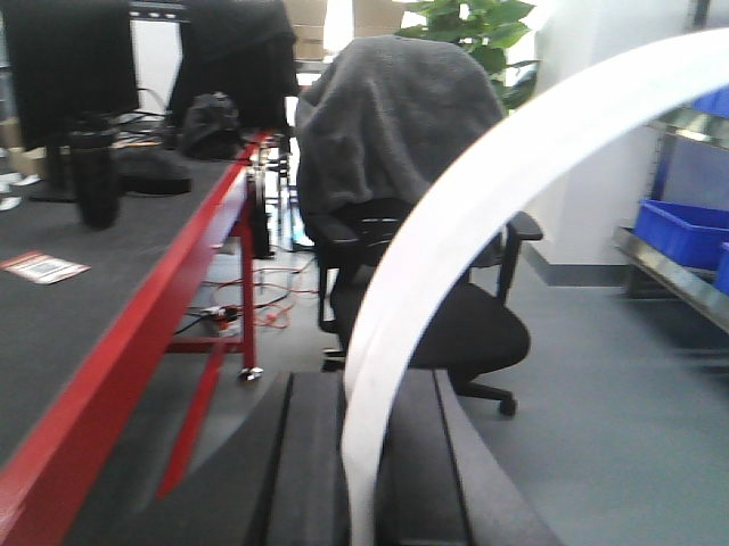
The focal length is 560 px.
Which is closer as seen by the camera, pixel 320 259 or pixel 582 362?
pixel 320 259

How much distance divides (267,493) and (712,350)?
2532 mm

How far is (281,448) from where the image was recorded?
0.084 metres

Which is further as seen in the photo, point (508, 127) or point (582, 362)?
point (582, 362)

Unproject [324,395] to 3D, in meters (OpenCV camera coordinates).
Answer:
(-0.005, 0.025, 0.094)

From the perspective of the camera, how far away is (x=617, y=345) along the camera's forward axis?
216.7 centimetres

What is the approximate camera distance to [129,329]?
28.89 inches

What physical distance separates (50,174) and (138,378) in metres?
0.702

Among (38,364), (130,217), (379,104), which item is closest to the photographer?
(38,364)

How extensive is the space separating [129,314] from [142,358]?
0.209 feet

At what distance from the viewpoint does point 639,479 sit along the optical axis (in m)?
1.545

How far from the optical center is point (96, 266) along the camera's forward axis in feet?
2.954

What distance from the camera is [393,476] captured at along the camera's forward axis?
0.077 meters

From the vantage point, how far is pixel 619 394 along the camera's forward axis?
1.891 metres

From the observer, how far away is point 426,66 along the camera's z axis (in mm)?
1598

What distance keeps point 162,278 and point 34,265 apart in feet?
0.683

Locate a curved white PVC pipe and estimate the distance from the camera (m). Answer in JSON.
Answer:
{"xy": [478, 217], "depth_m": 0.081}

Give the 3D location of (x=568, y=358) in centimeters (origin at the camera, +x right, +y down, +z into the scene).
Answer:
(79.6, 40.5, 206.8)

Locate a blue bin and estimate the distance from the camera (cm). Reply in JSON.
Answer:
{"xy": [686, 228], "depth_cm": 196.0}
